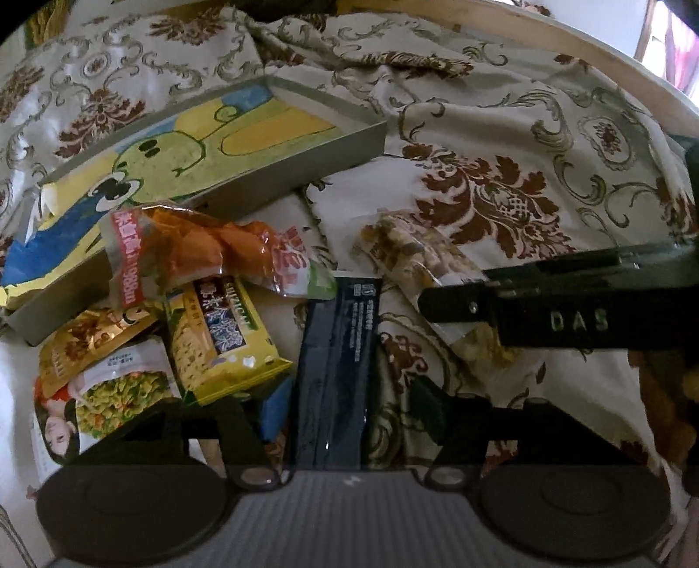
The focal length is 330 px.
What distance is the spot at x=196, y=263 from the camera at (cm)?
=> Around 16.4 centimetres.
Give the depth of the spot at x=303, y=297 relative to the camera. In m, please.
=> The spot at x=303, y=297 sits about 0.193 metres away.
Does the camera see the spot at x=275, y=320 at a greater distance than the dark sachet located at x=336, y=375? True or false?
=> True.
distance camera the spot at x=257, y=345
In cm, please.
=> Close to 15.7 centimetres.
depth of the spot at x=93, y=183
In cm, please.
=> Roughly 26.6 centimetres.
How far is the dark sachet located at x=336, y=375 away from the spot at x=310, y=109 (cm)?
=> 31.9 centimetres or so.
